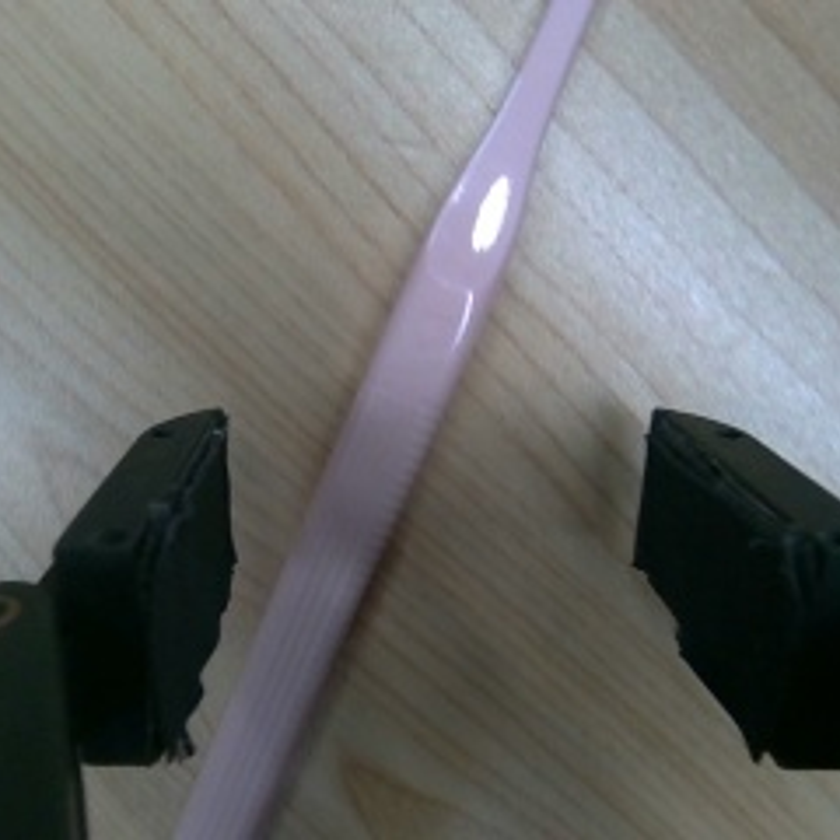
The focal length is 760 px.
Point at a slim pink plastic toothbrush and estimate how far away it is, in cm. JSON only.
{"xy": [449, 288], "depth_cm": 11.3}
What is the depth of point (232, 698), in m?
0.125
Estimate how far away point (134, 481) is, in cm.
7.8
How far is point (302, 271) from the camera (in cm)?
11.6
